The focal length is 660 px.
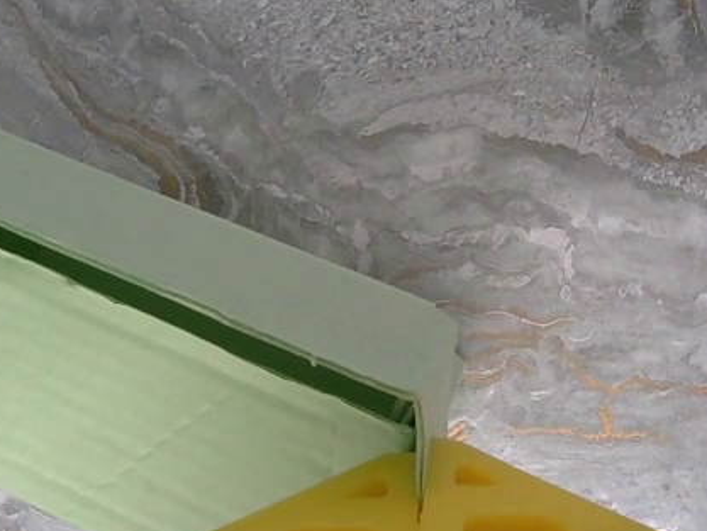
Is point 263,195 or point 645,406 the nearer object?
point 645,406

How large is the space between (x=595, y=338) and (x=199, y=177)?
139mm

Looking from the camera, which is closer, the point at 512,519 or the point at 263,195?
the point at 512,519

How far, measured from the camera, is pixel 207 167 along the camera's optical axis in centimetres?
22.5

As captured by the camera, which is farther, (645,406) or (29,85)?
(29,85)

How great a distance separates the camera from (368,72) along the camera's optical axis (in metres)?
0.21

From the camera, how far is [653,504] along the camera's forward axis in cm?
20.1

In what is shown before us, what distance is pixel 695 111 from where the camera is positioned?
194 mm

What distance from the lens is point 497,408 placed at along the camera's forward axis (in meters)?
0.21

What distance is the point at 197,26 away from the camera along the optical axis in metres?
0.22

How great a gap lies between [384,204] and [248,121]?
0.05 metres

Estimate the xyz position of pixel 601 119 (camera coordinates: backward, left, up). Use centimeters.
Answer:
(-20.0, -7.8, 4.6)

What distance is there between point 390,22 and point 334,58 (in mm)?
22

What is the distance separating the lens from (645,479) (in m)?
0.20

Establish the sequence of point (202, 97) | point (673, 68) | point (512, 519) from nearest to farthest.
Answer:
1. point (512, 519)
2. point (673, 68)
3. point (202, 97)

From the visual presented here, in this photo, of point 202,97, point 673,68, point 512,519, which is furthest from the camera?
point 202,97

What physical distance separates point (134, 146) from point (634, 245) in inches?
6.60

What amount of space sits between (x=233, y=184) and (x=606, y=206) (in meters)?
0.12

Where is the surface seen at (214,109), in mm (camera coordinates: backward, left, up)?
(-224, 46, 52)

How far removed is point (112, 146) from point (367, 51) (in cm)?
9.3

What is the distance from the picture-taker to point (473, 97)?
0.681 feet

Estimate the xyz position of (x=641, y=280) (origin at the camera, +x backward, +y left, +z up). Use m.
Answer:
(-0.199, -0.090, -0.005)

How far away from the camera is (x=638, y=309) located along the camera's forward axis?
20.0cm
